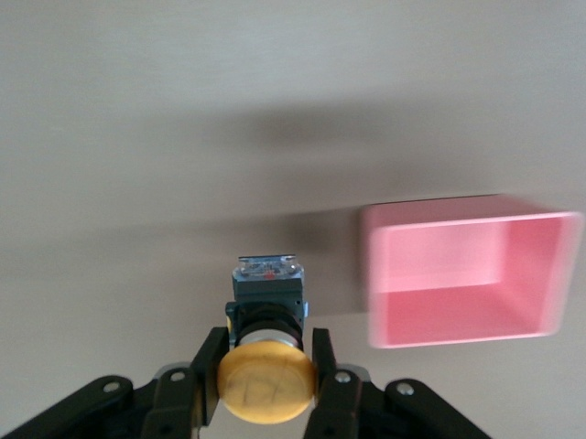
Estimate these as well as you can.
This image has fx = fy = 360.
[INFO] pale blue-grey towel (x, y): Pale blue-grey towel not found
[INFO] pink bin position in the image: (467, 275)
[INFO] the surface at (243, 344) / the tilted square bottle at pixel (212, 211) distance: No tilted square bottle in this image
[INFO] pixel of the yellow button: (266, 387)
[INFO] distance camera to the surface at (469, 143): 0.299 m
